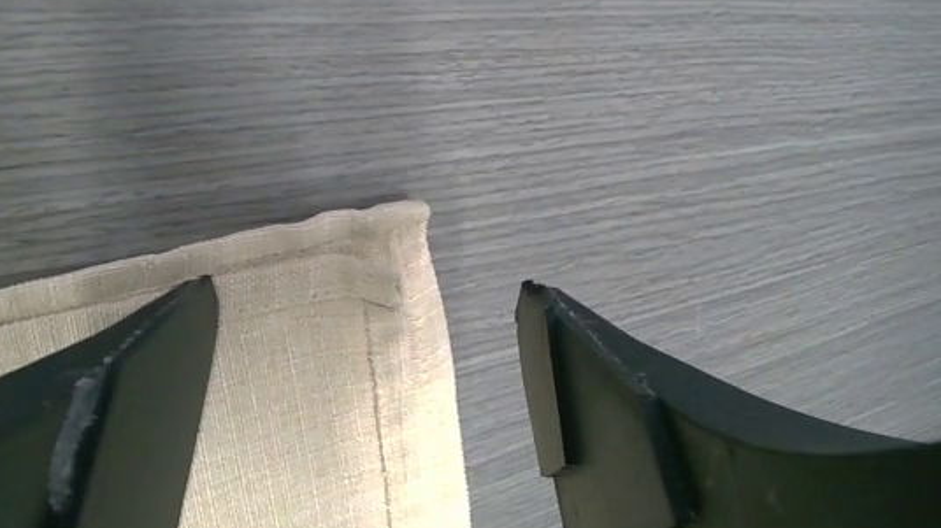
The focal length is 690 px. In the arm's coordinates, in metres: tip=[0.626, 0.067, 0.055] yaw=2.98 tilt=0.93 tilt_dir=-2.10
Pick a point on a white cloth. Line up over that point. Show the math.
White cloth: pixel (327, 516)
Where the gripper would land: (326, 285)
Error right in the image: about 0.002 m
Error up in the image: about -0.061 m
Image right, in the arm's axes = (cos(yaw), sin(yaw)) = (cos(2.98), sin(2.98)) = (-0.987, 0.161)
Image up, in the arm's axes = (-sin(yaw), cos(yaw)) = (-0.161, -0.987)
Move = error right * image right + error up * image up = 0.002 * (-0.987, 0.161) + (-0.061) * (-0.161, -0.987) = (0.008, 0.061) m
Target = tip + move = (0.626, 0.067) + (0.008, 0.061) = (0.634, 0.128) m
Distance to move = sqrt(0.008^2 + 0.061^2) = 0.062 m
Already lined up (within 0.02 m)? 0.062 >= 0.02, so no
